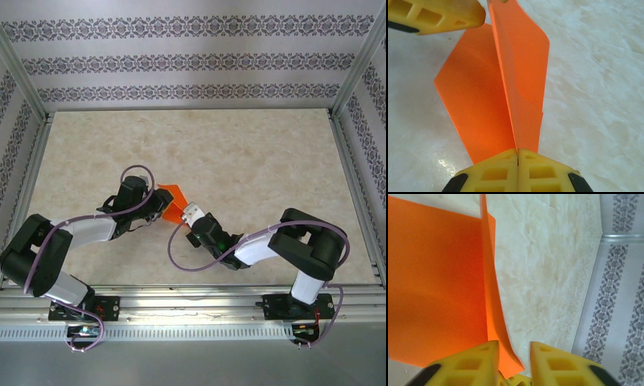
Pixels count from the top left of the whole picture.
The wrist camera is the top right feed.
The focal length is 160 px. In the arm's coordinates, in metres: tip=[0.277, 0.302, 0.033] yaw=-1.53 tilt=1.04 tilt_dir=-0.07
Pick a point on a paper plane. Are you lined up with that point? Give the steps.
Paper plane: at (524, 80)
Going straight down, the gripper lands at: (510, 164)
Error right in the picture ≈ 0.011 m
Error up in the picture ≈ 0.076 m
Picture right, in the arm's axes = (cos(yaw), sin(yaw)) = (cos(-1.53), sin(-1.53)) = (0.041, -0.999)
Picture up, in the arm's axes = (-sin(yaw), cos(yaw)) = (0.999, 0.041)
Move = error right × picture right + error up × picture up = 0.011 × (0.041, -0.999) + 0.076 × (0.999, 0.041) = (0.076, -0.008) m
New position = tip + move = (0.277, 0.302) + (0.076, -0.008) = (0.353, 0.294) m
Length of the move = √(0.076² + (-0.008)²) = 0.076 m
Lined up (within 0.02 m)? 0.076 ≥ 0.02, so no
